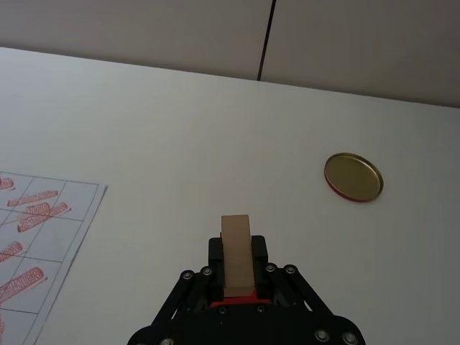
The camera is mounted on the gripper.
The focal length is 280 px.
Question: What depth does the camera see the stamp at? Tell me briefly.
Answer: The stamp is at a depth of 158 mm.

Question: What depth does the camera see the gold-brown disc at? Tell me briefly.
Answer: The gold-brown disc is at a depth of 297 mm.

Question: I'm about to grab the gold-brown disc. How wide is it? Tell me briefly.
Answer: A grasp on the gold-brown disc requires a jaw opening of about 62 mm.

